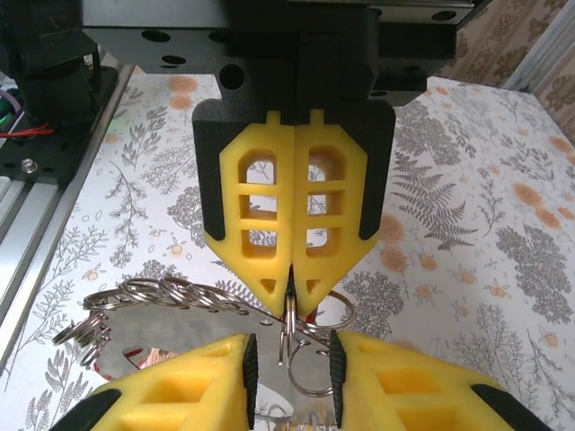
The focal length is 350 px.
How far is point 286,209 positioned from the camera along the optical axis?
3.89 inches

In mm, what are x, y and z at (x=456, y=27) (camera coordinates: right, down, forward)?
(50, -56, 104)

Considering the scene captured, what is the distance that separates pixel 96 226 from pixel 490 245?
0.422 metres

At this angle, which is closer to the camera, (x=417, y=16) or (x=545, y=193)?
(x=417, y=16)

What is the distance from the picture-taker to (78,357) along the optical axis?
25.6 cm

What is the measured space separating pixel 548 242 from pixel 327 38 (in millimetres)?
471

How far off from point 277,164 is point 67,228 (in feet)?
0.983

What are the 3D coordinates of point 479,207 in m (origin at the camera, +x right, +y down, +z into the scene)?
(0.240, -0.009, 0.443)

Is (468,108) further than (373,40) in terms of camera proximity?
Yes

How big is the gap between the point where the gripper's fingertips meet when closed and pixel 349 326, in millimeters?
234

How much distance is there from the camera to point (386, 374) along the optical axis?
0.232 feet

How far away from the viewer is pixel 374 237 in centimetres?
10.5

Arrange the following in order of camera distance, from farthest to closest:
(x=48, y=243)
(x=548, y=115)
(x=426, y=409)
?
(x=548, y=115), (x=48, y=243), (x=426, y=409)

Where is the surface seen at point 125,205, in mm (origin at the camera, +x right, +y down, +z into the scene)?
(-162, -10, 343)

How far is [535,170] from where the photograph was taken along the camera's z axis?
1.700 ft

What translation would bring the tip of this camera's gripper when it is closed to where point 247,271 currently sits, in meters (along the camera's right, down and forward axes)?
(-0.014, -0.019, 0.013)

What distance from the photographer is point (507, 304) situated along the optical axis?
360 millimetres

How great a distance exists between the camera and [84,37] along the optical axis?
320 mm

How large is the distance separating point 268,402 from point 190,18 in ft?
0.854

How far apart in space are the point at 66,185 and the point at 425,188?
406mm

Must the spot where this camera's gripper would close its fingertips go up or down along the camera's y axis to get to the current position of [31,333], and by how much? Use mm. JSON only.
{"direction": "down", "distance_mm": 53}

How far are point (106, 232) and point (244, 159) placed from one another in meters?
0.277

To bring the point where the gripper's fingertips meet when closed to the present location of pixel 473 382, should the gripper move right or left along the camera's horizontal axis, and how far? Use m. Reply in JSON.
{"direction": "right", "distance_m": 0.032}

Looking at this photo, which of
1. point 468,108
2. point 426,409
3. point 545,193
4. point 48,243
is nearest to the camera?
point 426,409

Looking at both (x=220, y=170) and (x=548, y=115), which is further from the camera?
(x=548, y=115)

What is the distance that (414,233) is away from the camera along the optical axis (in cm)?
39.5

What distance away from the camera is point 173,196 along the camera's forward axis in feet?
1.186
